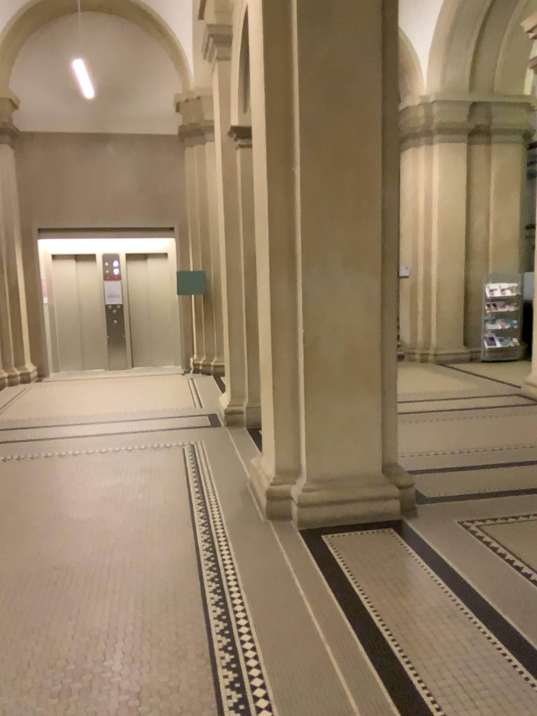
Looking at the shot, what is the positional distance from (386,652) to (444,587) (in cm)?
66

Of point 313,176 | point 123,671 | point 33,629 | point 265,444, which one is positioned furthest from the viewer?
point 265,444

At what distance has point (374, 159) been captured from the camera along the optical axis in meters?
3.75

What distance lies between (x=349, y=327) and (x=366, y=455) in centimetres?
90

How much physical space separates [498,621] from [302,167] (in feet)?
8.99

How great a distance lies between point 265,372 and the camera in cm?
411

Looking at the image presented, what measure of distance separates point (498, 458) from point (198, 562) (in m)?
2.72

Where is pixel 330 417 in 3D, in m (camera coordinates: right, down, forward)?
(0.42, 0.44, 3.91)

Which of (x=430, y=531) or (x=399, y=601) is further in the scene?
(x=430, y=531)

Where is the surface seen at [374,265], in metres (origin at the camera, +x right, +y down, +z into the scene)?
(0.70, -0.55, 3.86)

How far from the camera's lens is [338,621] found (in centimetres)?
279

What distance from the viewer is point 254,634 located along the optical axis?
8.84ft

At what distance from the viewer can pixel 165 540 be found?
371 centimetres

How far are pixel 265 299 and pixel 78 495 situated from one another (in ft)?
6.87

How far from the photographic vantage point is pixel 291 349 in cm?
394

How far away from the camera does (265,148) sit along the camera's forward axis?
12.8 ft

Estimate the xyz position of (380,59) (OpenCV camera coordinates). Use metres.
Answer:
(0.71, -1.83, 3.69)

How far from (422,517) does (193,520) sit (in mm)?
1545

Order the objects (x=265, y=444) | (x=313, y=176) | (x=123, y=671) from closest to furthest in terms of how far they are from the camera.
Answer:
1. (x=123, y=671)
2. (x=313, y=176)
3. (x=265, y=444)

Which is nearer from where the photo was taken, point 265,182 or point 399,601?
point 399,601

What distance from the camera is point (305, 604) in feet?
9.66

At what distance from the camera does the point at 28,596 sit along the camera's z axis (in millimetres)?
3080

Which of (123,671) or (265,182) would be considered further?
(265,182)
